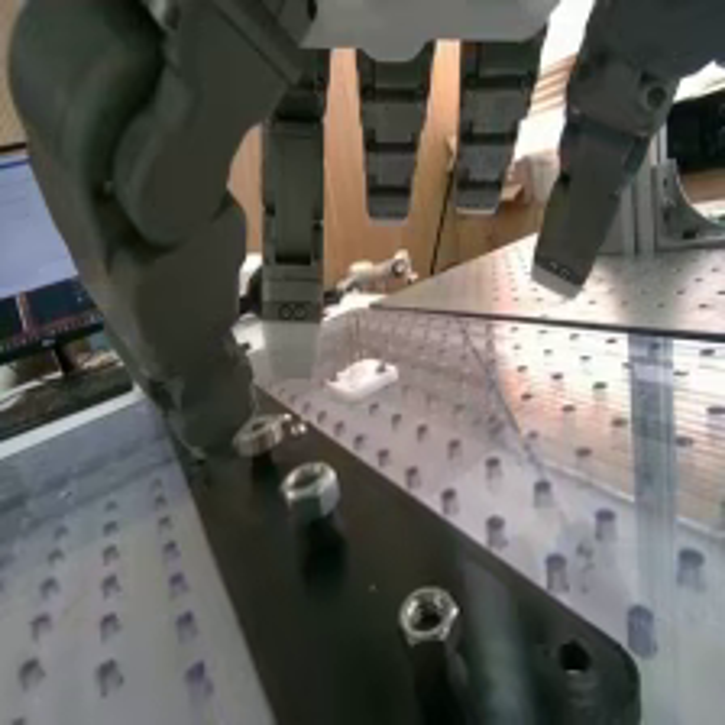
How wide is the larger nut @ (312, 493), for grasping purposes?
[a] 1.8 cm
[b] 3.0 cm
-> [a]
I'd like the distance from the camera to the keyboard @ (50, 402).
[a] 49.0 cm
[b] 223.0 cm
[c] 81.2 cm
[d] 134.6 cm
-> [c]
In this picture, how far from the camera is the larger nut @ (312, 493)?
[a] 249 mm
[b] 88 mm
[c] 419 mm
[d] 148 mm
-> [d]
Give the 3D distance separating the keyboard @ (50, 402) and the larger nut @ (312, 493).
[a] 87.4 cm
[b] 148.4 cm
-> [a]
